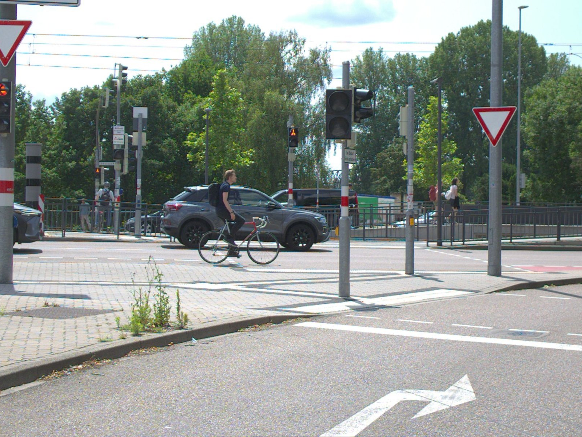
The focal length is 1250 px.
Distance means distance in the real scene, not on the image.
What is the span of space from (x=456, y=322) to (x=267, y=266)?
971 cm

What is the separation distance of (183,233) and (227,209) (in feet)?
17.8

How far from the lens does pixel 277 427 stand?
8396 millimetres

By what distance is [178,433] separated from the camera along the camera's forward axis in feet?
26.4

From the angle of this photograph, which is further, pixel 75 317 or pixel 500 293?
pixel 500 293

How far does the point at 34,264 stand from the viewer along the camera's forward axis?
75.8ft

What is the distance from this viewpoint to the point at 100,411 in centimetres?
877

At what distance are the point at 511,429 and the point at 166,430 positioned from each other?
2400 millimetres

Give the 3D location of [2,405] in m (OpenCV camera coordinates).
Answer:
(-2.06, 1.32, 8.88)

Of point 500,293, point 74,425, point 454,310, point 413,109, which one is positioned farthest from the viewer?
point 413,109

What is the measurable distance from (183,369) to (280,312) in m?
5.27

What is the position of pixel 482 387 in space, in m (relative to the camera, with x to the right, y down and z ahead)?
(1.62, 1.41, 10.51)

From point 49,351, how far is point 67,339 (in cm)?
90

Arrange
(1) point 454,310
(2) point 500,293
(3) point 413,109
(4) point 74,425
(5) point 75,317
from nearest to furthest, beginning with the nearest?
(4) point 74,425 → (5) point 75,317 → (1) point 454,310 → (2) point 500,293 → (3) point 413,109

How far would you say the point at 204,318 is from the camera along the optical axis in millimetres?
14355

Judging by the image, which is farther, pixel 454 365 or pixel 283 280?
pixel 283 280

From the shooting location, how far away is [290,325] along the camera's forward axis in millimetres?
14813

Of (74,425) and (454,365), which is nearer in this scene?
(74,425)

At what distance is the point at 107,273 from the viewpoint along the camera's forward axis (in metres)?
21.9

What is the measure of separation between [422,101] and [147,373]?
13847mm

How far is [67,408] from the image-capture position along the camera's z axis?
28.8ft

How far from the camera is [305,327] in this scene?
1454cm

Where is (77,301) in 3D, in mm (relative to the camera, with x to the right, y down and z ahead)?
(-2877, 1105, 16752)
